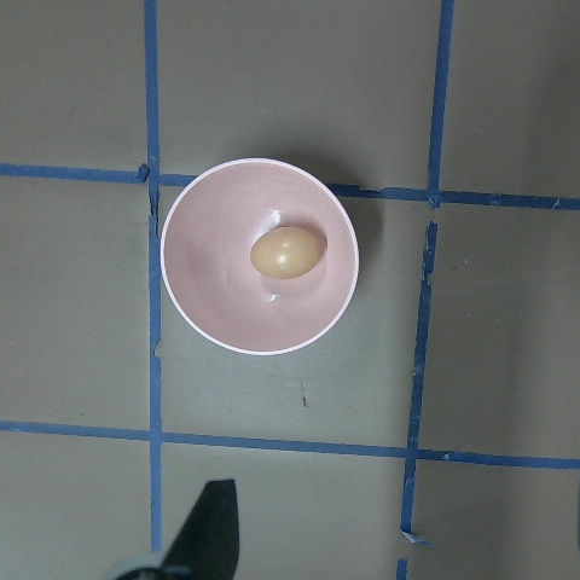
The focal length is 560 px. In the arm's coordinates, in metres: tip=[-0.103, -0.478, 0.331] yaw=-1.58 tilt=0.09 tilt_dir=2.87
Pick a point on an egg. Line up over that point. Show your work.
Egg: pixel (286, 253)
Spot straight below the gripper: (384, 282)
Gap right in the image: about -0.079 m
Gap up in the image: about 0.031 m
Image right, in the arm's axes = (cos(yaw), sin(yaw)) = (cos(-1.58), sin(-1.58)) = (-0.009, -1.000)
Image up, in the arm's axes = (-sin(yaw), cos(yaw)) = (1.000, -0.009)
Move = gap right * image right + gap up * image up = -0.079 * (-0.009, -1.000) + 0.031 * (1.000, -0.009) = (0.032, 0.079) m
Target = tip + move = (-0.103, -0.478) + (0.032, 0.079) = (-0.071, -0.399) m
Distance to move = sqrt(0.032^2 + 0.079^2) = 0.085 m
Already lined up (within 0.02 m)? 0.085 >= 0.02, so no
